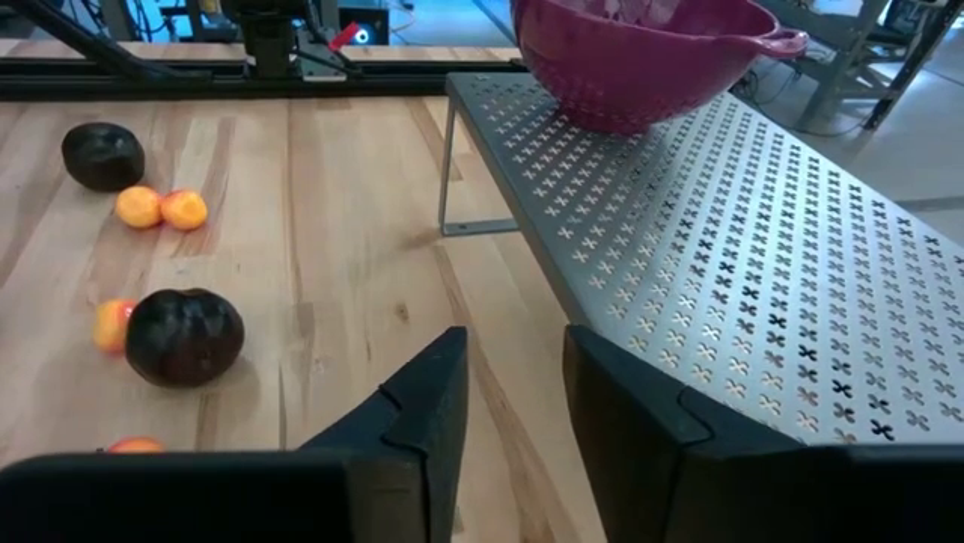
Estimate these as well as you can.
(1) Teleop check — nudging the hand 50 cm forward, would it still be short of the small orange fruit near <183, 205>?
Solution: No
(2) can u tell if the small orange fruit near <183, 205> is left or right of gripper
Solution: Left
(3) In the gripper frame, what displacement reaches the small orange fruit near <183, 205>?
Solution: Left by 24.6 cm, down by 3.1 cm, forward by 28.3 cm
